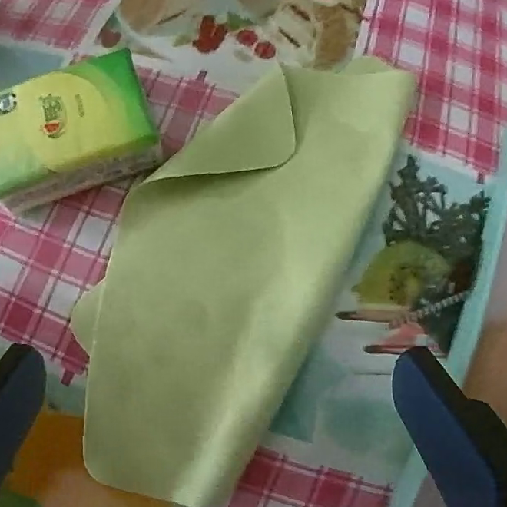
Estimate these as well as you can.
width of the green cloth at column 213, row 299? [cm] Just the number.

8.0

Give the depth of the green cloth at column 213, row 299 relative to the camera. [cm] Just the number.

15.6

